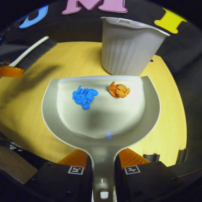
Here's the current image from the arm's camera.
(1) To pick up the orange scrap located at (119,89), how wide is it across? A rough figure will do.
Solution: 4 cm
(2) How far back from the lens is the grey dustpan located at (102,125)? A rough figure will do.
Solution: 16 cm
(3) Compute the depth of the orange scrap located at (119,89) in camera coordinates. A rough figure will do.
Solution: 17 cm
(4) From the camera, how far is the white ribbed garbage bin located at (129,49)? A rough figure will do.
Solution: 19 cm
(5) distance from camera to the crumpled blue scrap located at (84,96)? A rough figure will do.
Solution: 18 cm
